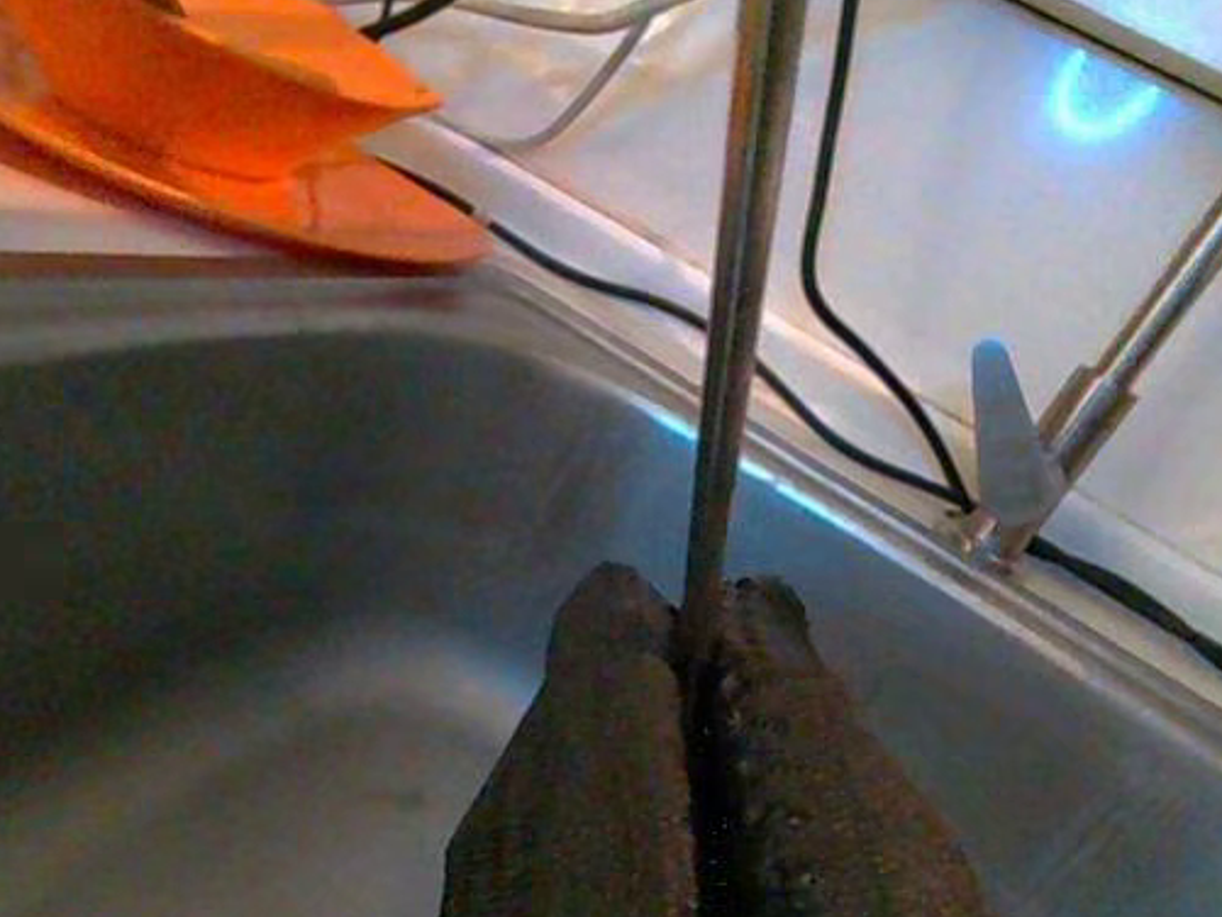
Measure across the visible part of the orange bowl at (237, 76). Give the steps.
Real size ~ 14.2 cm
Endpoints: (47, 76), (413, 76)
Apparent size = 413 - 47 = 366 px
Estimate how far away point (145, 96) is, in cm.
32.7
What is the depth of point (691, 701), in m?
0.082
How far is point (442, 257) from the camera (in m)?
0.379
